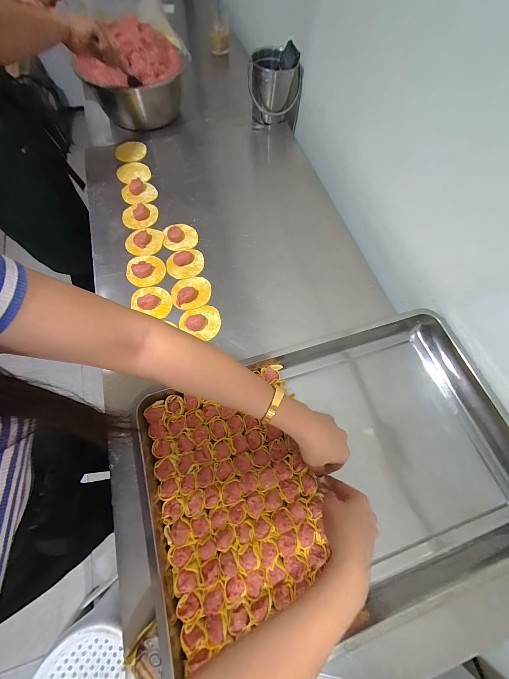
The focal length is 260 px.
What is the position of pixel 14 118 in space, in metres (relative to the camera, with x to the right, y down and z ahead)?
(-0.562, -0.518, 0.607)

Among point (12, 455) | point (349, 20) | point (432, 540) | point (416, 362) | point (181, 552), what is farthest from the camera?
point (349, 20)

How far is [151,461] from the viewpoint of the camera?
0.41 metres

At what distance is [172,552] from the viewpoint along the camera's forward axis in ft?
1.18

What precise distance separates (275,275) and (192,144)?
22.17 inches

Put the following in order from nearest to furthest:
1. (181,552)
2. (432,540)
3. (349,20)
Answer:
(181,552) → (432,540) → (349,20)

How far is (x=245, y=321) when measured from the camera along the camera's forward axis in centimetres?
53.3

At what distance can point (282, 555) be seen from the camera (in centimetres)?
37.2

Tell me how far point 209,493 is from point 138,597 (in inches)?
6.44

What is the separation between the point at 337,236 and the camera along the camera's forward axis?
0.64 meters

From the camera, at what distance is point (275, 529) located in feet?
1.24

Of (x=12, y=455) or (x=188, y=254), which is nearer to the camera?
(x=12, y=455)

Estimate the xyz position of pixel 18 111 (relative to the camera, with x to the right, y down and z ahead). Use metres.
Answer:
(-0.550, -0.530, 0.603)

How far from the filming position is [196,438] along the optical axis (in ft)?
1.35

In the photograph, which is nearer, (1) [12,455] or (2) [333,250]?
(1) [12,455]

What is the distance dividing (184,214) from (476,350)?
0.70 m

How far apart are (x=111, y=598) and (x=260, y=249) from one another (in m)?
0.95

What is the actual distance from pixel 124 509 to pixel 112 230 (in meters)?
0.59

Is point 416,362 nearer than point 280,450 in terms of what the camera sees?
No

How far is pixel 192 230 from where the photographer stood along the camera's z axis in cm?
63.4

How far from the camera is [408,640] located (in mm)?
358

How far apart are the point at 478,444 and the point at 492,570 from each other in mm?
181

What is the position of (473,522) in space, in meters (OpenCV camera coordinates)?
(0.345, 0.288, 0.407)
